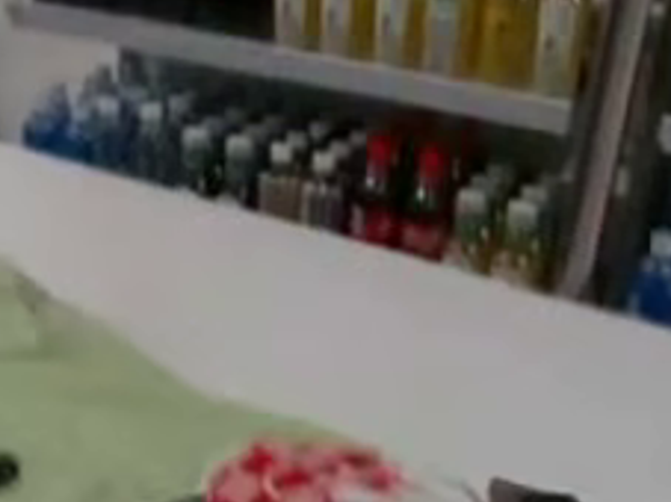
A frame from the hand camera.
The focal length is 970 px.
1. So how far is the surface at <276, 205> from the surface at <574, 287>? [mm] Just the number.
464
2. So how far is the surface at <39, 214> from the surface at <276, 16>? [mm] Just the number.
834
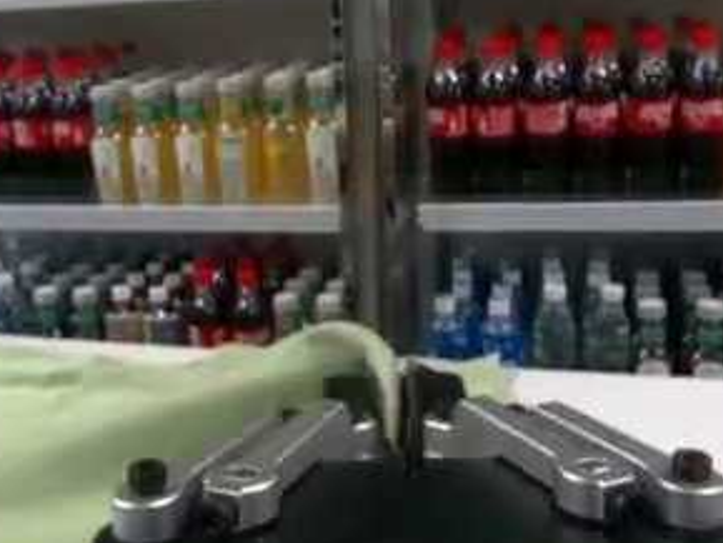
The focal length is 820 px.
3. So how far is the surface at <161, 71> from the surface at <559, 216>? [mm] Just the number.
760
4. So how far is the surface at <268, 103> from the surface at <53, 183>? [mm] Just the number.
403
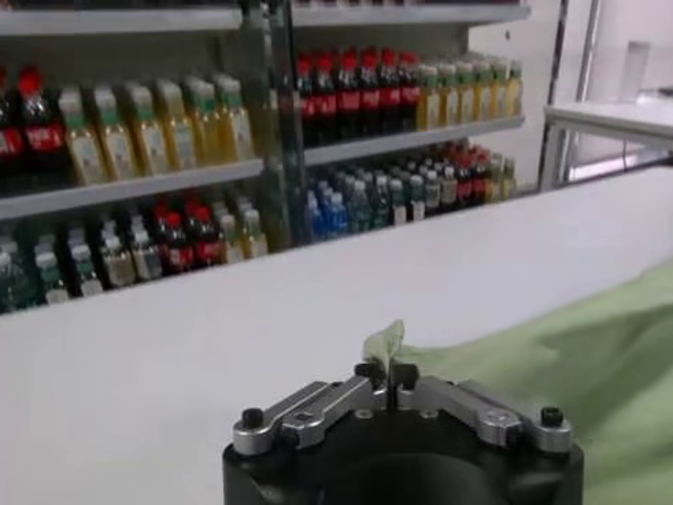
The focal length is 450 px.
5. So how far is the surface at <583, 275> from the surface at <262, 135>? [mm] Just the number.
903
6. So how far is the surface at <440, 25> from the surface at <85, 465>? [mm] Just the number.
1826
